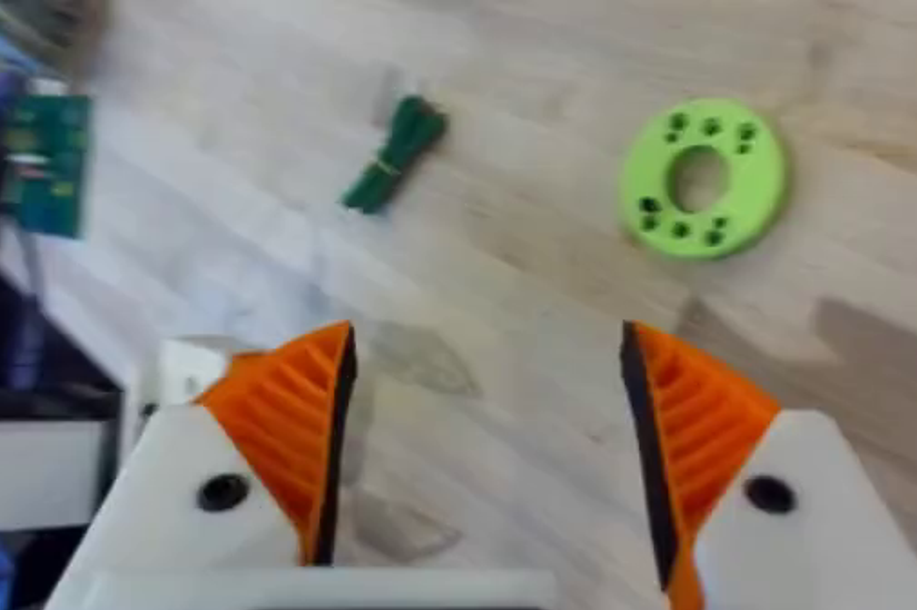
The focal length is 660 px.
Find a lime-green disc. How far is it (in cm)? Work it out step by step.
Location: (716, 126)
Edge pixels: (668, 253), (742, 105)
Size in pixels = √((742 - 668)² + (253 - 105)²) = 165 px
Actual size ≈ 8.6 cm
Distance from the camera = focal length × actual size / size in pixels = 660 × 8.6 / 165 = 34.4 cm
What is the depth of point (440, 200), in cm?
48.4
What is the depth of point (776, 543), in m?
0.142
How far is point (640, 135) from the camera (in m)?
0.403
